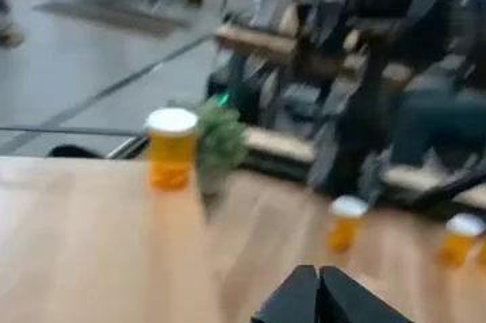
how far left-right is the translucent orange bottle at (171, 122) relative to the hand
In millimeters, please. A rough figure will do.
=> Left: 117 mm
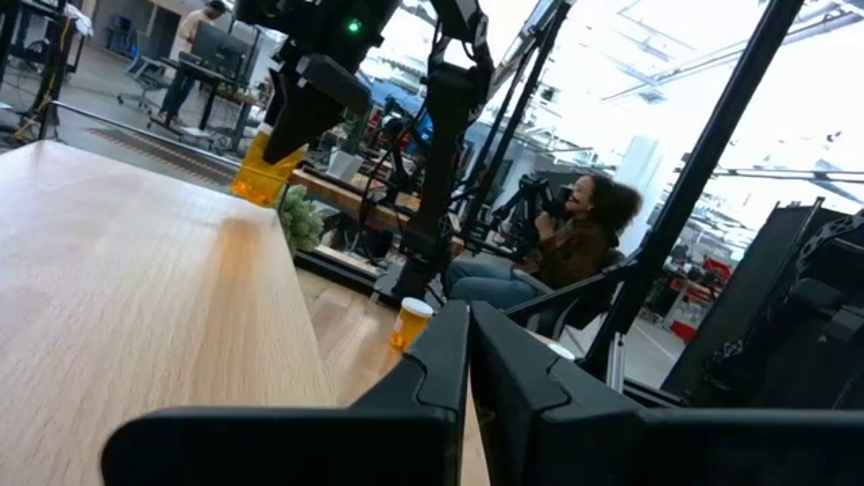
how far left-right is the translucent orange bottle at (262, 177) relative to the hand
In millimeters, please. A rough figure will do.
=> Left: 168 mm
